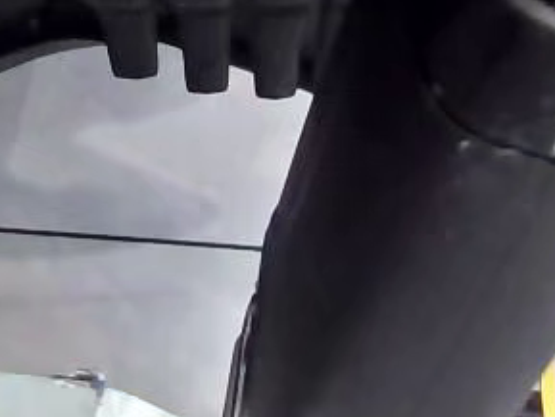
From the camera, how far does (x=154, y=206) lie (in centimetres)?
66.4

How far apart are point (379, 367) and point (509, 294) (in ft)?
0.05

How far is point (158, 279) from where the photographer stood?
0.62 metres

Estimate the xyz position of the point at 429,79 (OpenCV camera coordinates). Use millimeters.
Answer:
(11, -9, 40)

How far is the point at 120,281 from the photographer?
622 mm

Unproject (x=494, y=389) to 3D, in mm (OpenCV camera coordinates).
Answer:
(20, 16, 56)

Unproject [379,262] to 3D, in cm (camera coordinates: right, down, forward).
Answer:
(0.8, 0.4, 4.9)

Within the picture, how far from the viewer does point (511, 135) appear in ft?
0.13

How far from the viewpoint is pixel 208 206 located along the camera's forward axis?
0.66m

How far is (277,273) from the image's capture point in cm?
6.0

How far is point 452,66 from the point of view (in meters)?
0.04

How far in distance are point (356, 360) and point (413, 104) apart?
0.084ft

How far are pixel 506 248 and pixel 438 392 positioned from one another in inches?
0.72

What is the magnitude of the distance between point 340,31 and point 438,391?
0.111 ft

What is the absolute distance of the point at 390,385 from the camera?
0.184 ft

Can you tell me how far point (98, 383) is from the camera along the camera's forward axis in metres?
0.14

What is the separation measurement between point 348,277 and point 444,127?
0.056 ft
